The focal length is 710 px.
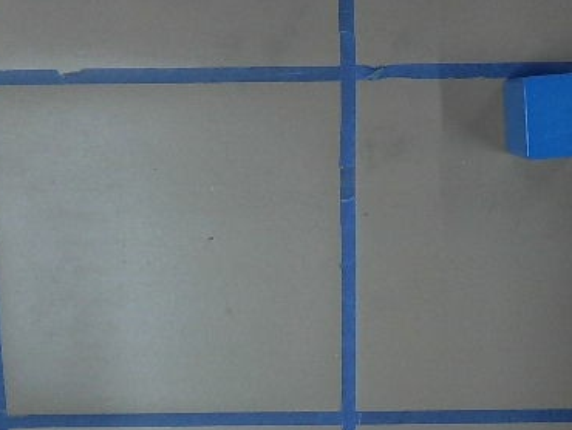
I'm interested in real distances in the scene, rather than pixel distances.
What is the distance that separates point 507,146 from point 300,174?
139mm

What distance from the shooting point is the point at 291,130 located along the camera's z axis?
0.48 meters

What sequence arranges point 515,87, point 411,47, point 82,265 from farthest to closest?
point 82,265 > point 411,47 > point 515,87

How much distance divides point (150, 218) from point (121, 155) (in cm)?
4.7

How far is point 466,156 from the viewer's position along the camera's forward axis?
47.4 centimetres

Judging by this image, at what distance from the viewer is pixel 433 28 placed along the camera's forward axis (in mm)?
462

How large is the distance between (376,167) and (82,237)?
206 millimetres

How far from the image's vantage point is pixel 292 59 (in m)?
0.47

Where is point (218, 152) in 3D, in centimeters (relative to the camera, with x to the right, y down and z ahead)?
(-4.5, -4.2, 48.4)

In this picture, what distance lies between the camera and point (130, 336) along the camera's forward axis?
0.51 meters

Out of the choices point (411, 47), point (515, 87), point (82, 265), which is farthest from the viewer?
point (82, 265)

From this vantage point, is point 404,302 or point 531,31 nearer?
point 531,31

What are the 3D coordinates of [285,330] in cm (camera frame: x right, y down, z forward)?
(0.0, 8.0, 50.1)

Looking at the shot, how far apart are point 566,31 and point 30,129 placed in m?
0.36

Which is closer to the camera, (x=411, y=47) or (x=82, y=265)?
(x=411, y=47)

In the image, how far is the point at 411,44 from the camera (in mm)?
465

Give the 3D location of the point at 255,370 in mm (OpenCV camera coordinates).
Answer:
(-21, 109, 507)

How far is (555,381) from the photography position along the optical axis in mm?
494

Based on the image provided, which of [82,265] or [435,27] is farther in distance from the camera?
[82,265]

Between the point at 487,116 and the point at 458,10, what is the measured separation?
0.07m

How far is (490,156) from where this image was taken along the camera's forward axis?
1.550 ft

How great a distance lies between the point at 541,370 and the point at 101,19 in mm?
384

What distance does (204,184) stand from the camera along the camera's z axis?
19.22 inches
